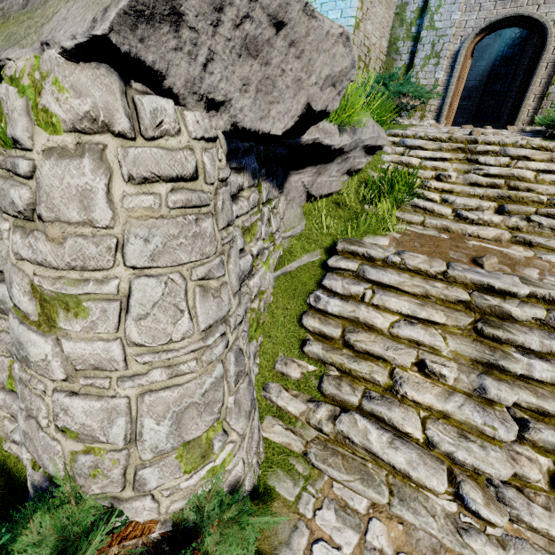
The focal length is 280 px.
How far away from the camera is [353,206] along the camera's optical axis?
590 cm

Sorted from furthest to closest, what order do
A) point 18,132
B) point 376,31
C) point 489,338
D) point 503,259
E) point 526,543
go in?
point 376,31 > point 503,259 > point 489,338 > point 526,543 > point 18,132

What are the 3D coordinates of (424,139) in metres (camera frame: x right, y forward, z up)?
(3.68, 7.10, 3.44)

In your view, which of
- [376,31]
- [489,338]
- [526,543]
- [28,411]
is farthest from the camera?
[376,31]

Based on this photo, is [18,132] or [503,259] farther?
[503,259]

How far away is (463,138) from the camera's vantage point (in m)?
6.72

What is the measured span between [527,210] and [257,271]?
519 centimetres

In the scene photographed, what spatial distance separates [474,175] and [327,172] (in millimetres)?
3174

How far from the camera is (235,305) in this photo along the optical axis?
2.47m

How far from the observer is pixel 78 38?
1.51 metres

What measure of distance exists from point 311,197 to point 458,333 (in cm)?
337

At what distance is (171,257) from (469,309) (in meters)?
3.88

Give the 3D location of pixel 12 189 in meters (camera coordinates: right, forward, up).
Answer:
(-1.57, 1.67, 0.52)

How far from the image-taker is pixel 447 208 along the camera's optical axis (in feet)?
18.3

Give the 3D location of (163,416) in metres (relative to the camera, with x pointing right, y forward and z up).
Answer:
(-0.79, 1.99, -0.97)

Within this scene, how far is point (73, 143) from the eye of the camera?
1.61 m

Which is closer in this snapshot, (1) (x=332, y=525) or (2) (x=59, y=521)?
(2) (x=59, y=521)

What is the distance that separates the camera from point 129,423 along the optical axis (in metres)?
1.92

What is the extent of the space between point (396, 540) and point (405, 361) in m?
1.70

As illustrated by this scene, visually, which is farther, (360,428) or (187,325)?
(360,428)

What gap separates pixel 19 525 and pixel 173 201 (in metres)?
2.25

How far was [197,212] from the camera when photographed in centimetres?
201

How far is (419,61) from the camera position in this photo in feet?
30.9
